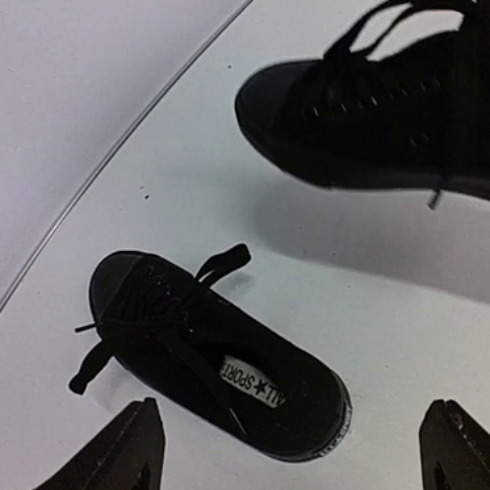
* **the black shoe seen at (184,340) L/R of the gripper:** left
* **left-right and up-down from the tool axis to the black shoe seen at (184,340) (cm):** left by 7 and down by 10
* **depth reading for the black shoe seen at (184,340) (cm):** 25
